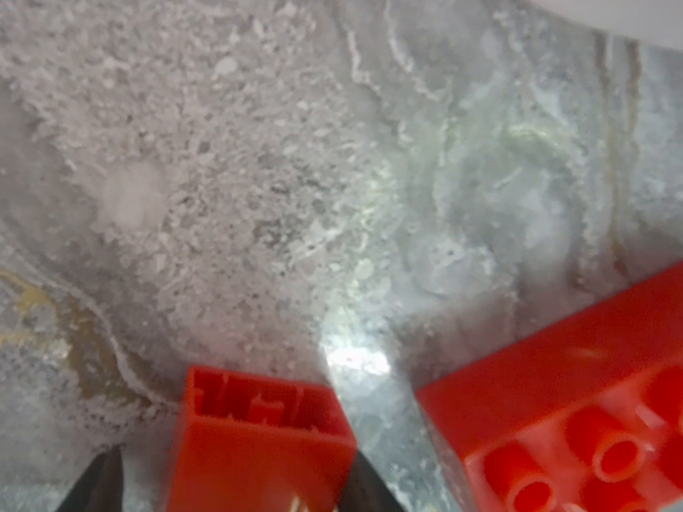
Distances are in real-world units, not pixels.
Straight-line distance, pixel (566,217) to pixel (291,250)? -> 2.2 in
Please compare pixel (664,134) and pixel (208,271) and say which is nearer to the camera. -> pixel (208,271)
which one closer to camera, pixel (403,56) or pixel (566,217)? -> pixel (403,56)
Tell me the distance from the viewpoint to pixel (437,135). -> 3.6 in
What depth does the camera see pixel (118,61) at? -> 2.7 in
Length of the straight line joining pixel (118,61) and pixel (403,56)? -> 2.0 in
